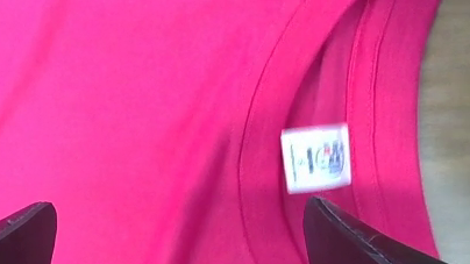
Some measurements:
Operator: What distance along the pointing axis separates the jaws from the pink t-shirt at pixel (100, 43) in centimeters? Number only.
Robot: 11
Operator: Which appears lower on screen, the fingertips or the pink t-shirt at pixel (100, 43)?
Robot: the fingertips
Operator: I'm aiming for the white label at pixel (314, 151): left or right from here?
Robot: right
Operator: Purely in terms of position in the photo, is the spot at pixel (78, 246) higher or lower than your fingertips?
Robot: lower
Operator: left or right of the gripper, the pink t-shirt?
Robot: left
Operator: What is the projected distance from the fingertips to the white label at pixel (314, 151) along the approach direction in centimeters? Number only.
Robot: 5
